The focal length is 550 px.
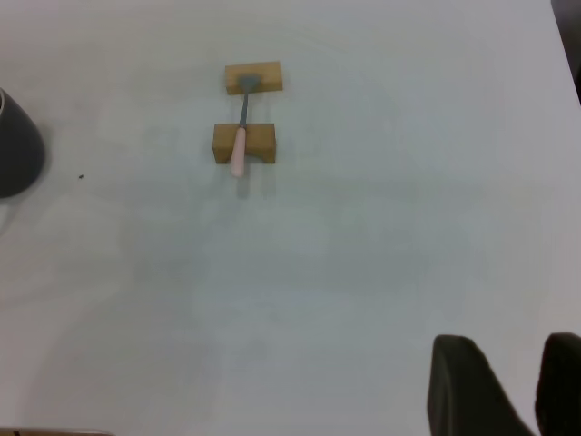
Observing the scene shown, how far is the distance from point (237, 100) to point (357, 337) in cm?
28.9

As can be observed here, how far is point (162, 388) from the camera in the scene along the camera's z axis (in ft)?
1.497

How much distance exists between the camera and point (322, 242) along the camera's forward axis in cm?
52.1

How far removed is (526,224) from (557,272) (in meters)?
0.053

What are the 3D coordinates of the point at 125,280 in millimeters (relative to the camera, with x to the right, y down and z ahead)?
(-145, 52, 502)

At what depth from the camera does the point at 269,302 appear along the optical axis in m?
0.493

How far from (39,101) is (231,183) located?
0.775 feet

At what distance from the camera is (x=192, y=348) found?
0.472 m

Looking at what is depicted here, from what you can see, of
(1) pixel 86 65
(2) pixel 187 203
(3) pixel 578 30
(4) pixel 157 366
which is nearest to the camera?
(4) pixel 157 366

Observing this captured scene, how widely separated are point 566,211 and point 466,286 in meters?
0.134

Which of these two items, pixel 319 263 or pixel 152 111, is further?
pixel 152 111

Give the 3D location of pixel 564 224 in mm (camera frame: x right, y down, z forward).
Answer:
(265, 2, 531)

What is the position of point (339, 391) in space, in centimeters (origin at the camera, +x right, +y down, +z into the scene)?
(4.4, 13.8, 45.6)

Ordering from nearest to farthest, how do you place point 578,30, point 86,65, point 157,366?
point 157,366 → point 86,65 → point 578,30

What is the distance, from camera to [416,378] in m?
0.461

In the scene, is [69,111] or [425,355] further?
[69,111]

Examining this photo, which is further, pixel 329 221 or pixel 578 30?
pixel 578 30

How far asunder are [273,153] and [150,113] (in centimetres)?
14.7

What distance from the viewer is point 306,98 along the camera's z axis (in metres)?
0.606

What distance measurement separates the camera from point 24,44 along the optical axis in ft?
2.110

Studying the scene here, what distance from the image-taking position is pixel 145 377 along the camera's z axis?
460mm

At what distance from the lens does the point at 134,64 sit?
0.628 meters

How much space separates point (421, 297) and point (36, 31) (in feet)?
1.738
